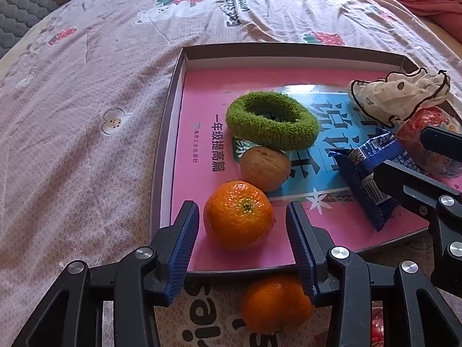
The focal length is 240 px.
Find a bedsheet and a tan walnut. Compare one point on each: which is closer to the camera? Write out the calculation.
Bedsheet: pixel (55, 120), depth ≈ 20.3 cm
Tan walnut: pixel (265, 163), depth ≈ 15.3 cm
Depths: 15.3 < 20.3
Answer: tan walnut
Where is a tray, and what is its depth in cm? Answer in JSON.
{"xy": [165, 159], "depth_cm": 16.5}
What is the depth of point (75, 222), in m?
0.142
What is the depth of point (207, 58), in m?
0.256
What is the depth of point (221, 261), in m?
0.136
